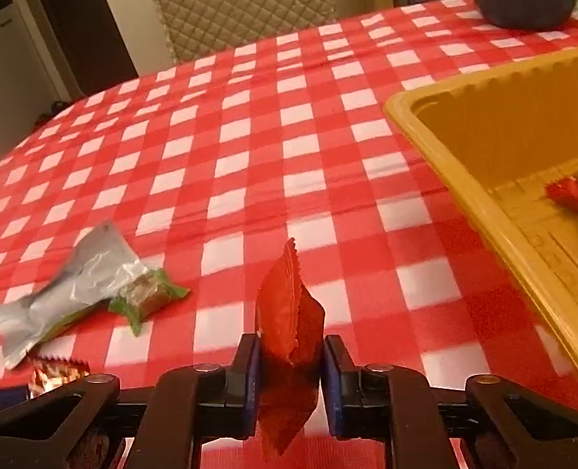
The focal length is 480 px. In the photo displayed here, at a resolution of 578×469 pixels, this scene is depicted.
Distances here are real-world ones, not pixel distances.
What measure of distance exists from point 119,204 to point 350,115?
199mm

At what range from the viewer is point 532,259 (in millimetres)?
147

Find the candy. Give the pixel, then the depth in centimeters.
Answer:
(148, 297), 26.5 centimeters

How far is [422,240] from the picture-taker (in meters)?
0.258

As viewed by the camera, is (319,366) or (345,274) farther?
(345,274)

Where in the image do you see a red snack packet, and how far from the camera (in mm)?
(289,327), 120 mm

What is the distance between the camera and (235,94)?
1.533 feet

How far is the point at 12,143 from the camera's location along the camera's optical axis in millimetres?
2417

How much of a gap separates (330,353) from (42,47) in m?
3.294

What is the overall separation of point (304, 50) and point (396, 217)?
1.080 ft

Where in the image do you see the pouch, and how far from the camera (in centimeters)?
(70, 294), 27.5 centimeters

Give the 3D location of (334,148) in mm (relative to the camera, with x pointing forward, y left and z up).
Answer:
(350, -33, 63)

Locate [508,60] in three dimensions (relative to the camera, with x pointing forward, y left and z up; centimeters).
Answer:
(39.2, -19.9, 15.7)

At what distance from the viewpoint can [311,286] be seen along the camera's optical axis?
0.837 feet

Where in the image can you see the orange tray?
(455, 164)

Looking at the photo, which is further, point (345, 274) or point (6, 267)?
point (6, 267)

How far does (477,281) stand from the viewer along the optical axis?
22.7cm

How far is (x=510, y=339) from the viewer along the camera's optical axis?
198 mm

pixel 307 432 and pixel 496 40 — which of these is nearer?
pixel 307 432

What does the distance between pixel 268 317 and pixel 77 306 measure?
0.627ft

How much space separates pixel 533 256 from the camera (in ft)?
0.485
